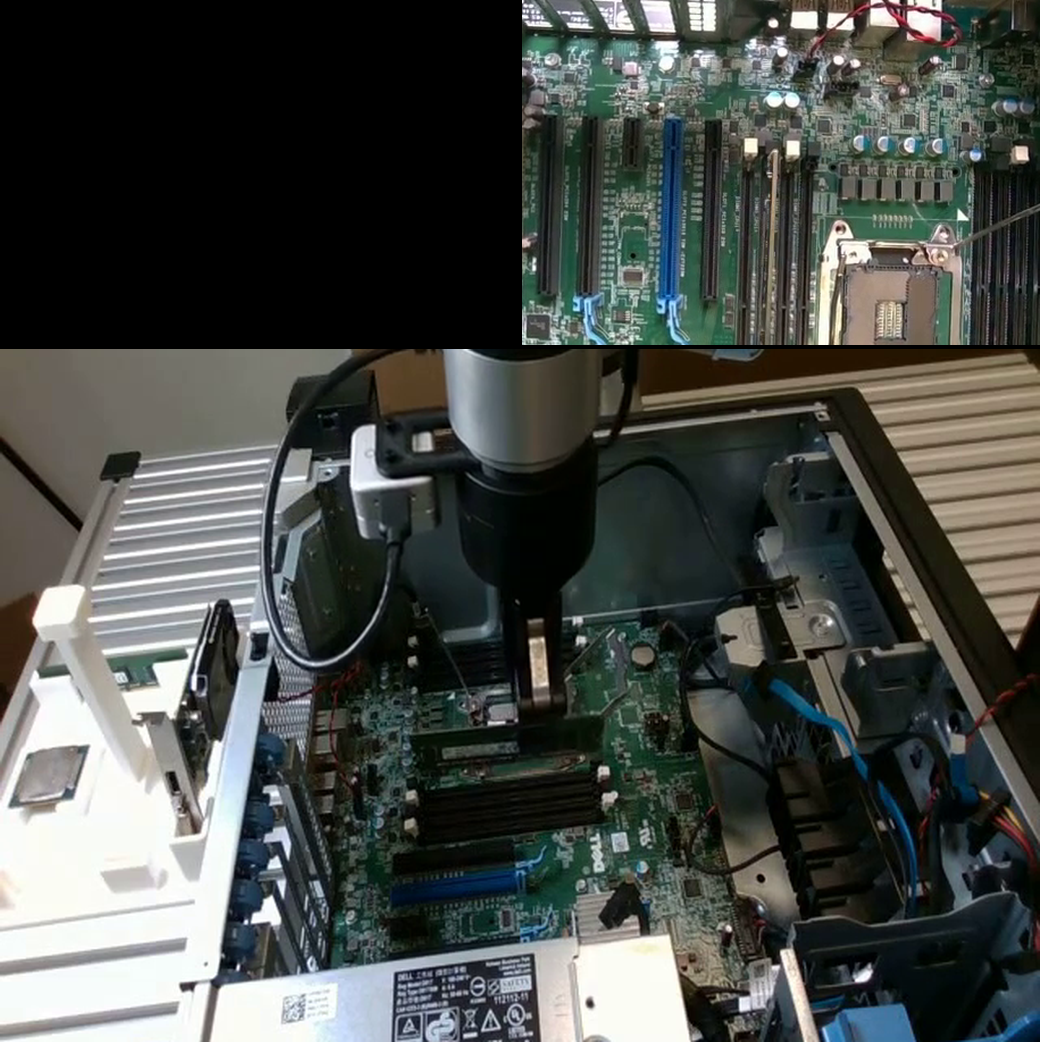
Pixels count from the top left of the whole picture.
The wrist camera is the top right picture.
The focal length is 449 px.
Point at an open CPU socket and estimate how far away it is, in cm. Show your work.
Pixel: (884, 317)
Edge pixels: (818, 319), (960, 324)
Size in pixels = √((960 − 818)² + (324 − 319)²) = 142 px
True size ≈ 7.7 cm
Distance from the camera = focal length × true size / size in pixels = 449 × 7.7 / 142 = 24.3 cm
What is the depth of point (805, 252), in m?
0.23
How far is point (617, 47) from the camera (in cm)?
23.3
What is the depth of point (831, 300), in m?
0.23
